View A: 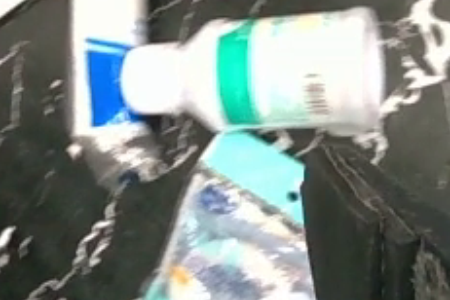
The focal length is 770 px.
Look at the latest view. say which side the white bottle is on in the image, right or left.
Right.
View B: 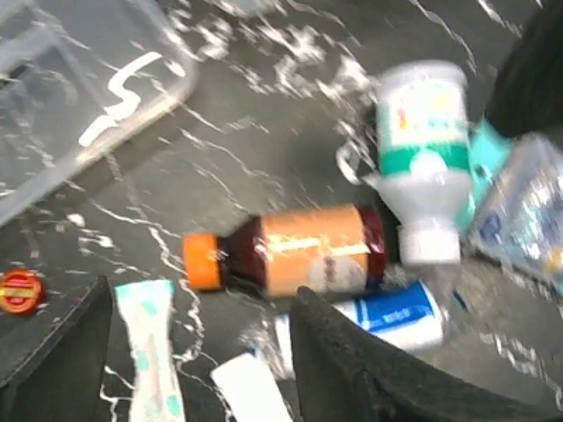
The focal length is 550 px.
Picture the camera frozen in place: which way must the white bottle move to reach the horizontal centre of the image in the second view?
Left.
